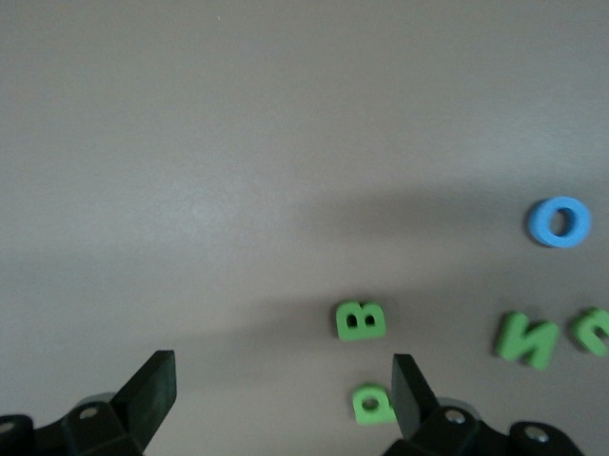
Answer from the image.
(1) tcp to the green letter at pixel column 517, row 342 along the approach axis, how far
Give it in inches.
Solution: 3.2 inches forward.
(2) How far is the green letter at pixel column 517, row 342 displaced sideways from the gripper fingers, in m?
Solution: That's 0.151 meters to the right.
